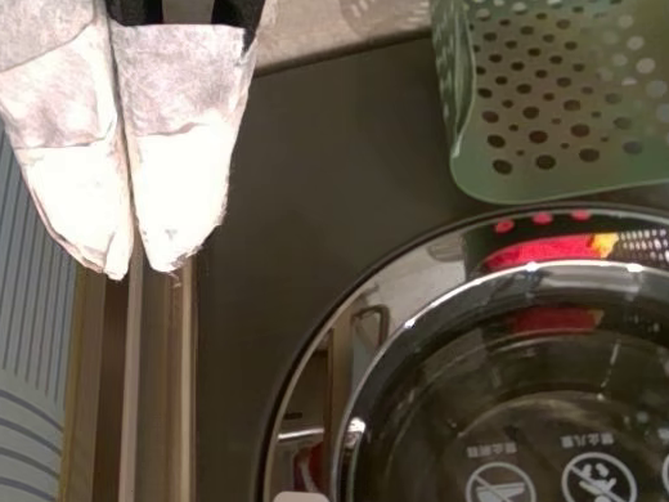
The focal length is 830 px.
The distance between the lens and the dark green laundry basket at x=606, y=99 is 831 mm.
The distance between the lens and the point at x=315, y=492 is 703 mm.
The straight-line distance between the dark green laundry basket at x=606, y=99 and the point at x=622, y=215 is 113 mm.
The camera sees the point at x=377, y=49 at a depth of 985 mm.
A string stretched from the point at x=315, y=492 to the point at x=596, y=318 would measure 286 mm.
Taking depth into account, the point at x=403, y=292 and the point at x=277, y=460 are 191 mm apart.
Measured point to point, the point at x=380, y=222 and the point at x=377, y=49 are 250 mm apart.
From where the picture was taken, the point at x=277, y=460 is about 726 mm away.
